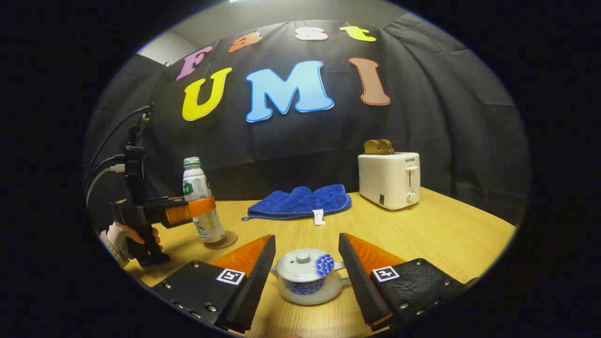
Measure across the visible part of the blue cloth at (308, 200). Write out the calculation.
Physical span ≈ 29.9 cm
Edges: (248, 208), (349, 196)
Span in pixels = sqrt((349 - 248)^2 + (208 - 196)^2) = 102 px
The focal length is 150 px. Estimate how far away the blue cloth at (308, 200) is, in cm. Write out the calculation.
Depth = focal length * physical span / span in pixels = 150 * 29.9 / 102 = 44.0 cm
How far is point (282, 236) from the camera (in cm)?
29.1
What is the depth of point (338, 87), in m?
0.587
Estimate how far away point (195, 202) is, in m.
0.203
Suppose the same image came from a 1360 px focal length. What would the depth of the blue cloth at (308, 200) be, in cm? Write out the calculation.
Depth = focal length * physical span / span in pixels = 1360 * 29.9 / 102 = 398.7 cm
